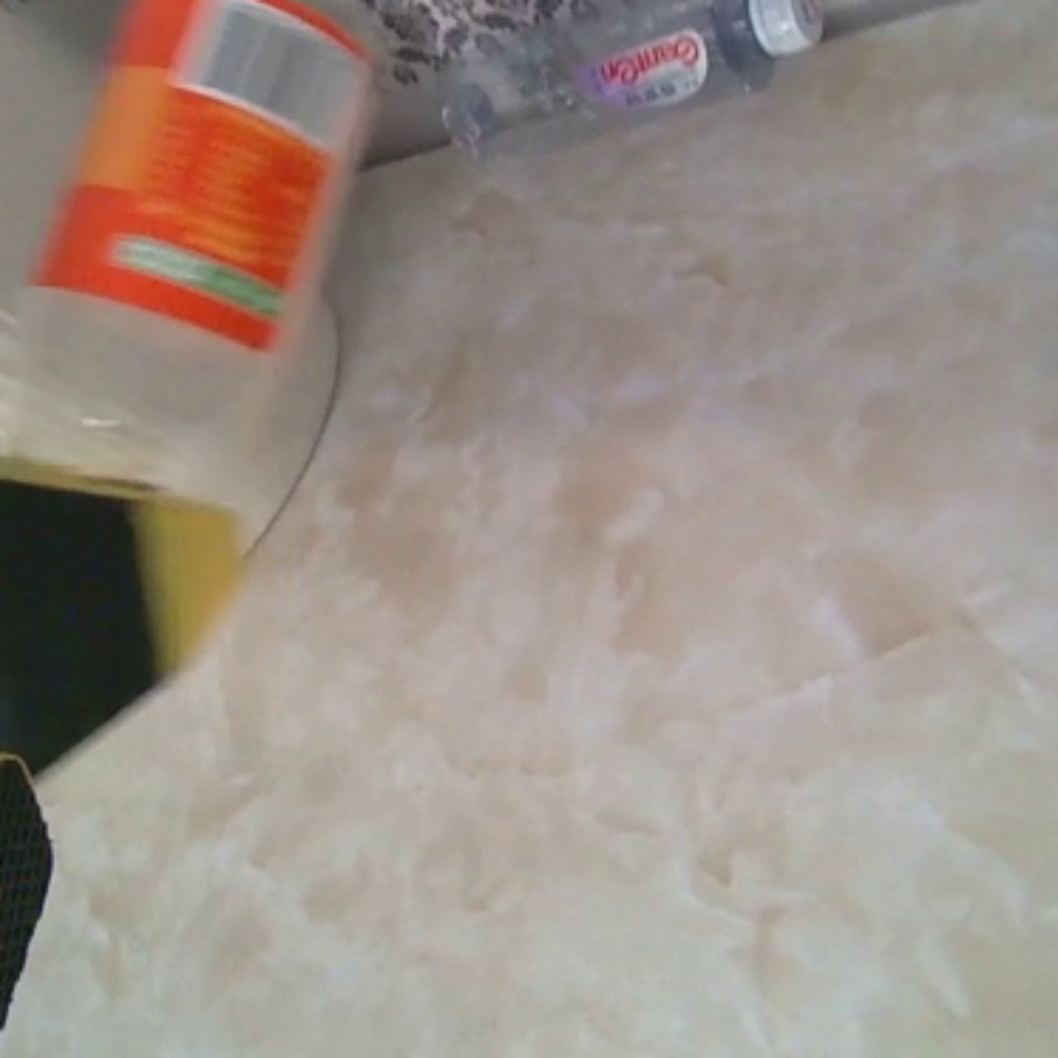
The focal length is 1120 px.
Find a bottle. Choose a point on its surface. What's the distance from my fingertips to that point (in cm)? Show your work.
Where the fingertips would meet: at (589, 810), depth ≈ 9.3 cm
Bottle: at (554, 86), depth ≈ 50.9 cm
Forward = object depth - fingertip depth = 50.9 - 9.3 = 41.6 cm
Right of the fingertips ≈ -1.3 cm
Down from the fingertips ≈ -17.3 cm
Total distance = √(forward² + right² + down²) = √(41.6² + (-1.3)² + (-17.3)²) = 45.1 cm
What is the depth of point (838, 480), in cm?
35.5
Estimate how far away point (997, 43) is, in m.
0.410
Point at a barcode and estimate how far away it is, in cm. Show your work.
Pixel: (256, 58)
Edges: (193, 30), (358, 106)
Size in pixels = √((358 - 193)² + (106 - 30)²) = 182 px
Physical size ≈ 3.8 cm
Distance = focal length · physical size / size in pixels = 1120 · 3.8 / 182 = 23.4 cm
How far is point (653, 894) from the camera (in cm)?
32.0
